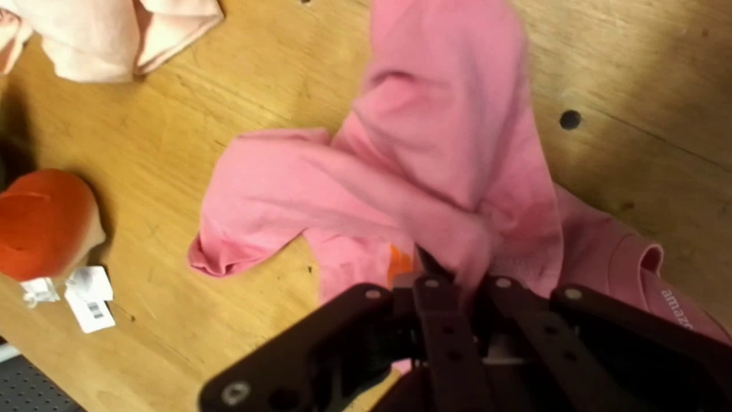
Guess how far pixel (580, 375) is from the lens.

82 millimeters

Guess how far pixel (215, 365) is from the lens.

342 millimeters

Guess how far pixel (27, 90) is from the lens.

354 millimeters

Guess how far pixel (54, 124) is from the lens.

349 millimeters

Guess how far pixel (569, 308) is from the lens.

116 millimeters

